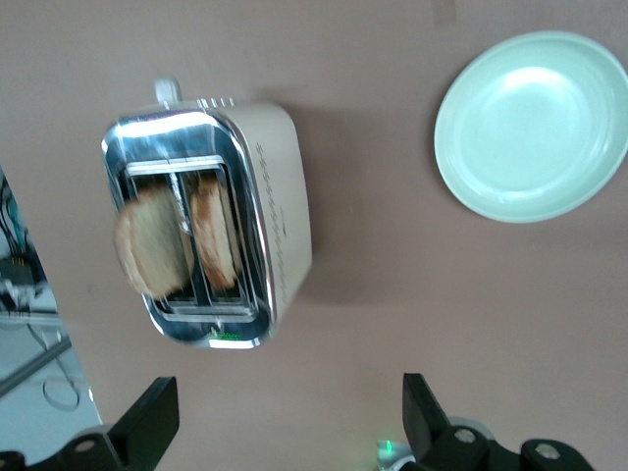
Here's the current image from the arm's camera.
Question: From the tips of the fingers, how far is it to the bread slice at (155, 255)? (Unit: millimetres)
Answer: 245 millimeters

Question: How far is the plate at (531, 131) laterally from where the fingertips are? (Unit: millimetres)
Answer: right: 252 millimeters

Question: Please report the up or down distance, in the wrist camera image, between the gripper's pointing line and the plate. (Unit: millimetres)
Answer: up: 160 millimeters

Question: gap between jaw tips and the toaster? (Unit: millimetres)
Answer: 254 millimeters

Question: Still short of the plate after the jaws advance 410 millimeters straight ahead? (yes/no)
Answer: no

